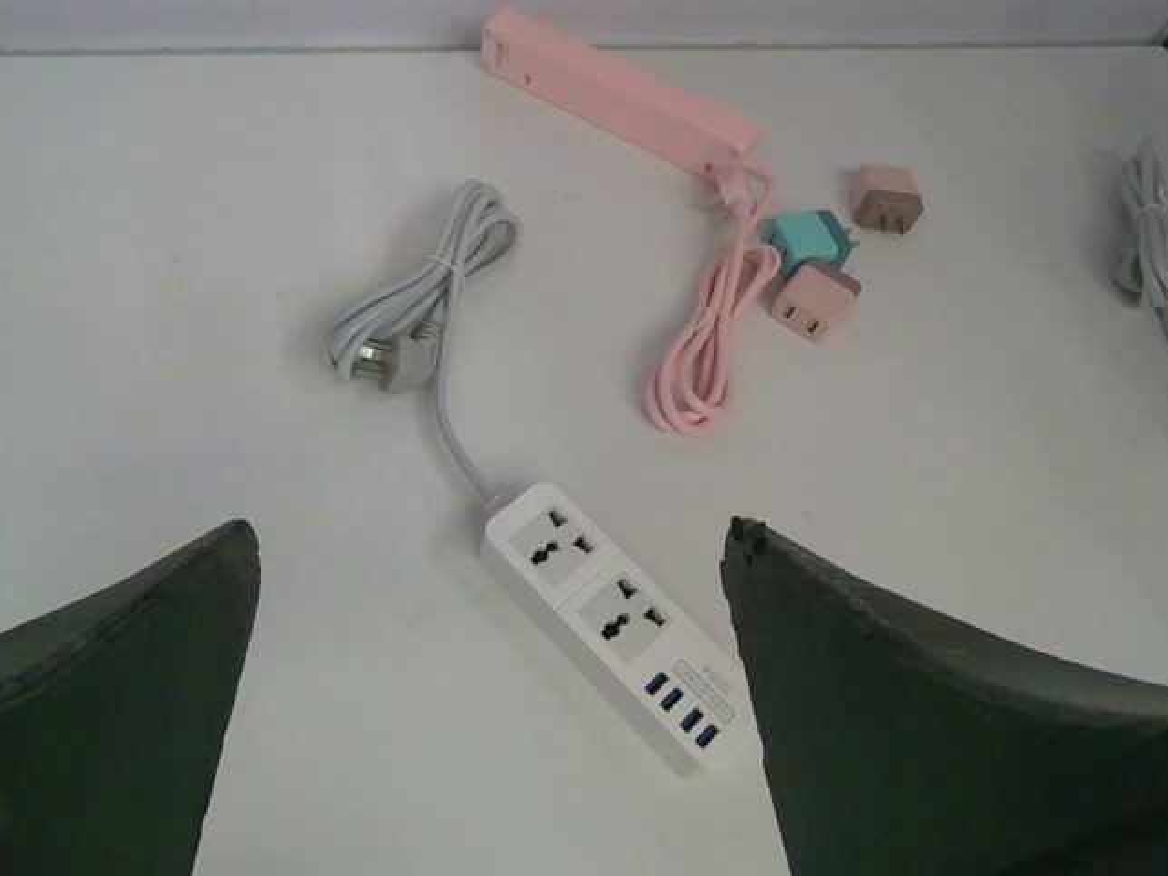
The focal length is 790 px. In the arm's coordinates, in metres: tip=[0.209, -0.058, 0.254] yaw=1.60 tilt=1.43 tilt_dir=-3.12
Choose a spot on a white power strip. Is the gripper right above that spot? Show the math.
White power strip: pixel (668, 679)
Where the gripper would land: (442, 760)
Offset right in the picture ≈ 0.102 m
Offset up in the picture ≈ 0.032 m
Picture right, in the arm's axes = (cos(yaw), sin(yaw)) = (cos(1.60), sin(1.60)) = (-0.029, 1.000)
Picture up, in the arm's axes = (-sin(yaw), cos(yaw)) = (-1.000, -0.029)
Move = offset right × picture right + offset up × picture up = 0.102 × (-0.029, 1.000) + 0.032 × (-1.000, -0.029) = (-0.035, 0.101) m
Target = tip + move = (0.209, -0.058) + (-0.035, 0.101) = (0.174, 0.043) m
Distance to move = √((-0.035)² + 0.101²) = 0.107 m
Lined up (within 0.02 m)? 0.107 ≥ 0.02, so no
